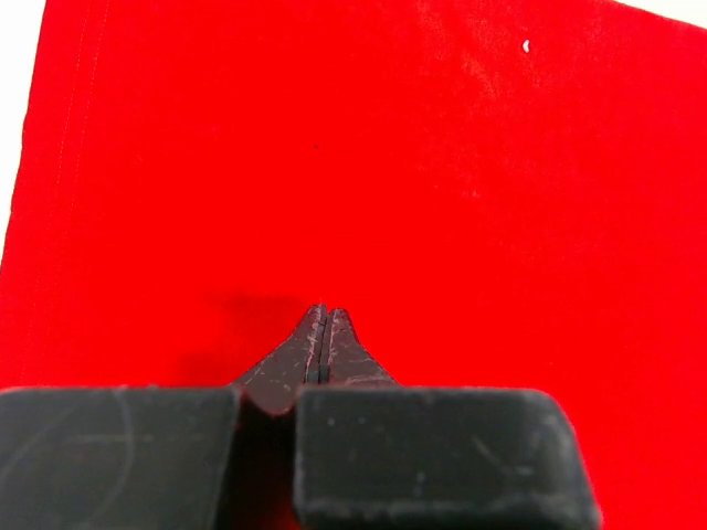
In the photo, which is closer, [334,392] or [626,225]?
[334,392]

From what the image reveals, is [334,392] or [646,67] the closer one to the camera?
[334,392]

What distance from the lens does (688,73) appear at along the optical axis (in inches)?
7.17

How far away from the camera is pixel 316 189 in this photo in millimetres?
175

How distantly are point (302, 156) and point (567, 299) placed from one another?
126 mm

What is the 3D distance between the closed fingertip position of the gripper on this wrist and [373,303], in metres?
0.033

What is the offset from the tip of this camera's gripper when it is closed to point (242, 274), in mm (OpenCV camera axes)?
(-36, -15, 25)

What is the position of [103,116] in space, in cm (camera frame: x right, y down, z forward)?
(-9.6, -6.1, 17.0)

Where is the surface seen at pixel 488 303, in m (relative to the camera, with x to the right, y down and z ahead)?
(0.060, 0.014, 0.180)

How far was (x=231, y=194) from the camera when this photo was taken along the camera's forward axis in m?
0.173

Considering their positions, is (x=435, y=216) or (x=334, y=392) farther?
(x=435, y=216)

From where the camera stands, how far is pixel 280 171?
0.572ft

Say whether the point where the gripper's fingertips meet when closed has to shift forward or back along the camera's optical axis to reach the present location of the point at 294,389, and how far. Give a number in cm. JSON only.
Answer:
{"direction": "back", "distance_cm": 7.0}

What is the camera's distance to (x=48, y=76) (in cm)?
16.9

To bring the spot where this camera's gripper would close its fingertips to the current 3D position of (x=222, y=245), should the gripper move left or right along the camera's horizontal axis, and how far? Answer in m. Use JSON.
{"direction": "left", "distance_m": 0.044}

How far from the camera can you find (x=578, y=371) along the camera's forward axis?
0.183 metres

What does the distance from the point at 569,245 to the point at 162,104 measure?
0.176 meters

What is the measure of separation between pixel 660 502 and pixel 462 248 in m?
0.140

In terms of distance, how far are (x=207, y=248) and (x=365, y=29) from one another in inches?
4.30

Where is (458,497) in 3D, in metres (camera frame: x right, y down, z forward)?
(0.008, 0.016, 0.030)

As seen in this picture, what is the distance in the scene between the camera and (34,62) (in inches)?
6.65

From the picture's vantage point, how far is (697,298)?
186 millimetres

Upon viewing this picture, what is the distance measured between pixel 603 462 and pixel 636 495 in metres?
0.021

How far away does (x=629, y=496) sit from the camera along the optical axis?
0.184m

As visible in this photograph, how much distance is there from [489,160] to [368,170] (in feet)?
0.167
